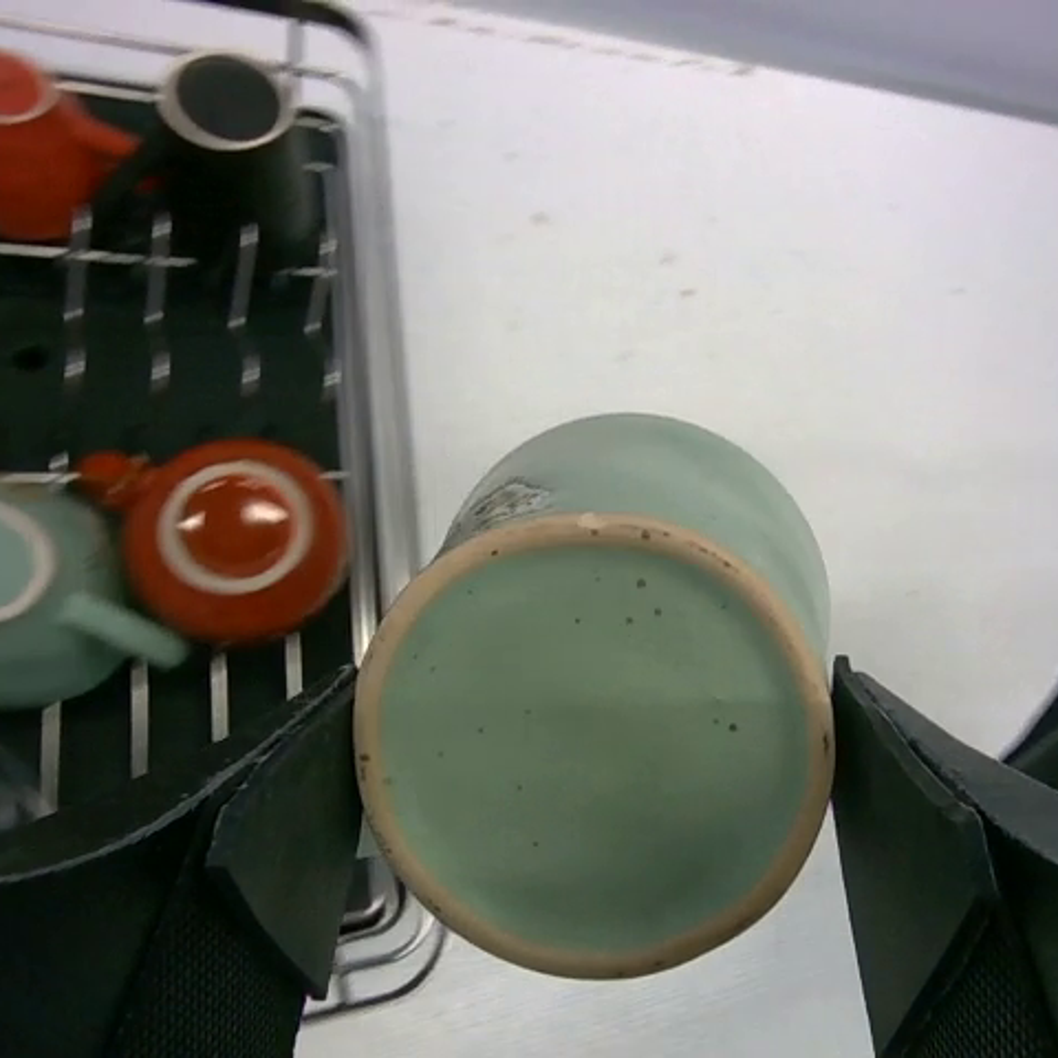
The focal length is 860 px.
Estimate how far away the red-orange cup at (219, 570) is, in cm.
33.4
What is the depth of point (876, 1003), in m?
0.11
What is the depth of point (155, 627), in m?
0.33
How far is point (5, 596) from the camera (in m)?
0.29
